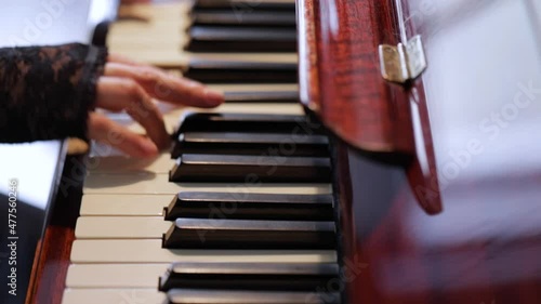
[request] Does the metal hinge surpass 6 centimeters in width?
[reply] no
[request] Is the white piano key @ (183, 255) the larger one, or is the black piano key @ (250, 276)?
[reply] the white piano key
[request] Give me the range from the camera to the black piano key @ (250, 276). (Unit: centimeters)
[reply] 55.4 centimeters
